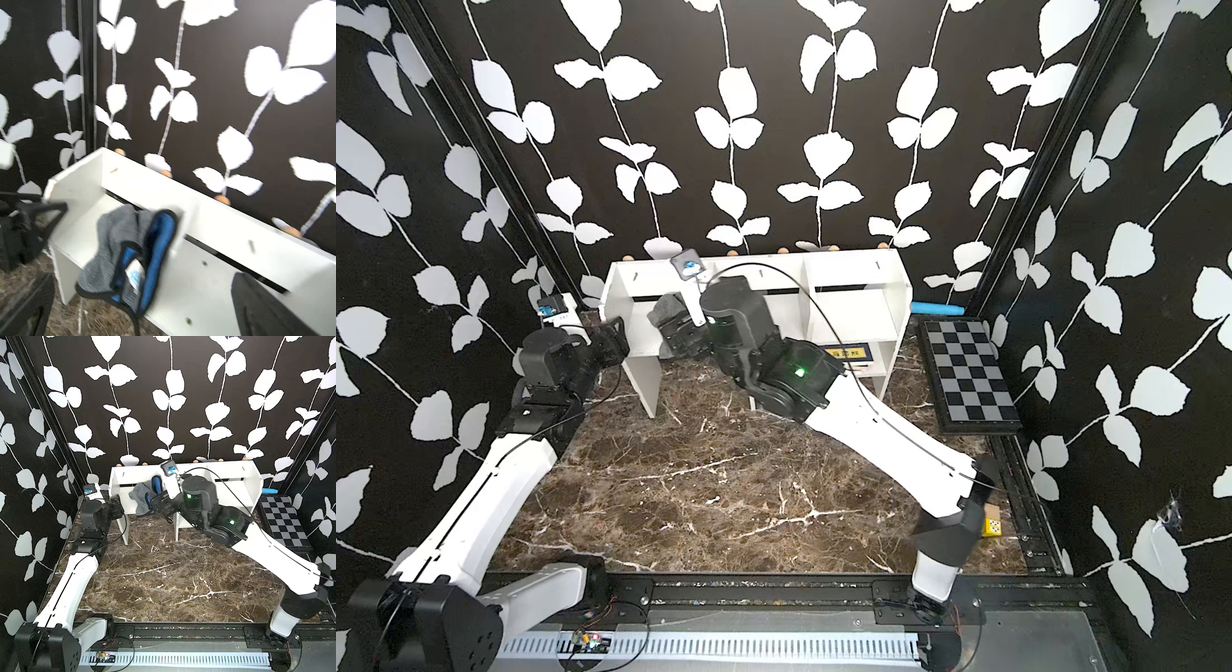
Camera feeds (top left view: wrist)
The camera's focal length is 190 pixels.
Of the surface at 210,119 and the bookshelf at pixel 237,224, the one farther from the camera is the surface at 210,119.
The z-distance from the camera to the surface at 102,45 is 52.7 centimetres.
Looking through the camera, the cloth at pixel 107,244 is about 26.6 centimetres away.
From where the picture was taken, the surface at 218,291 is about 31.8 centimetres away.
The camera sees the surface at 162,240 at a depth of 23.7 centimetres.
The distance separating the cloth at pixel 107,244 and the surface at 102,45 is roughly 51.5 centimetres.
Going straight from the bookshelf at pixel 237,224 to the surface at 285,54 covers 29.9 centimetres.
